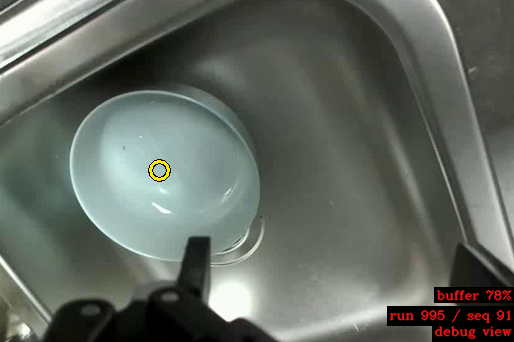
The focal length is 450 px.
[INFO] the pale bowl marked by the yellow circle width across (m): 0.181
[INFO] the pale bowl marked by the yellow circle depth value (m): 0.475
